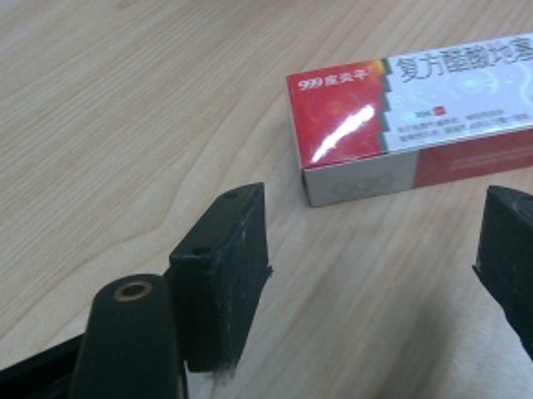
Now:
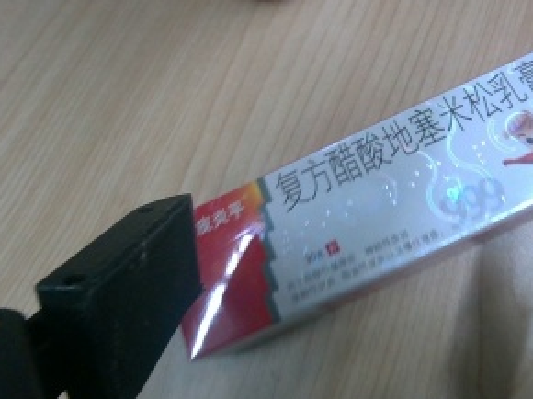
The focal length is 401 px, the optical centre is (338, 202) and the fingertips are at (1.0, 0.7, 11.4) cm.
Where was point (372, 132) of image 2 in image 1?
[481, 45]
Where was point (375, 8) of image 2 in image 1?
out of view
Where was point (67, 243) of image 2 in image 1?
[180, 104]
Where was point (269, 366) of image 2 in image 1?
[348, 221]
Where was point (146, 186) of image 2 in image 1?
[261, 75]
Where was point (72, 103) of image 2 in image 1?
[210, 11]
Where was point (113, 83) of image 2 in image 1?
[248, 4]
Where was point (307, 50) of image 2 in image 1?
[416, 12]
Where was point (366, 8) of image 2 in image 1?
out of view
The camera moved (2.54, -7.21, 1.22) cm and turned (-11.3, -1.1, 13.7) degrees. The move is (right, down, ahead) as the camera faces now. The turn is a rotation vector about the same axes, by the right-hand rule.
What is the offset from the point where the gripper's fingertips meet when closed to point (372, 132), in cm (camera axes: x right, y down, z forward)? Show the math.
In image 1: (481, 45)
Lens distortion: small
Without the rotation = (481, 45) rotated by (11.3, 1.1, -13.7) degrees = (450, -92)
Shift in y = -92 - 132 = -224 px
Pixels from centre = -92 - 202 = -294 px
Depth = (focal length * move down - pixels from centre * move ahead) / shift = (401 * (-7.21) - (-294) * 1.22) / (-224) = (-2891.21 - (-358.68)) / (-224) = -2532.53 / (-224) = 11.3 cm
Right of the camera = (x - centre x) * depth / focal length = (372 - 338) * 11.3 / 401 = 1.0 cm
Down from the camera = (y - centre y) * depth / focal length = (132 - 202) * 11.3 / 401 = -2.0 cm
From the fingertips = (right, down, depth) - fingertips = (1.0, -2.0, 11.3) - (1.0, 0.7, 11.4) = (0.0, -2.7, -0.1) cm
Between the fingers? no
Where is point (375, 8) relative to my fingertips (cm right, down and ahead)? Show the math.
In image 1: out of view, so can't triangulate
Estimated depth: about 15.2 cm
Right of the camera = (x - centre x) * depth / focal length = (375 - 338) * 15.2 / 401 = 1.4 cm
Down from the camera = (y - centre y) * depth / focal length = (8 - 202) * 15.2 / 401 = -7.4 cm
From the fingertips = (right, down, depth) - fingertips = (1.4, -7.4, 15.2) - (1.0, 0.7, 11.4) = (0.4, -8.1, 3.8) cm
Between the fingers? no
